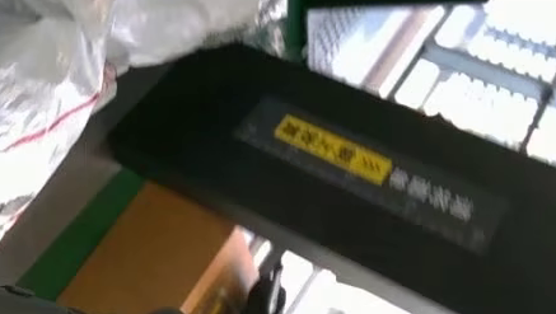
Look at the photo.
The image puts the surface at <80, 28> at a depth of 230 mm.
Between the surface at <224, 57> and the surface at <88, 148>, the distance is 143 mm.
From the lens, the surface at <139, 230> is about 544 mm away.
In this photo, of the surface at <224, 57> and the surface at <453, 229>, the one closer to the camera is the surface at <453, 229>.
The camera is separated from the surface at <140, 88> by 454 mm.
The depth of the surface at <88, 148> is 423 mm.
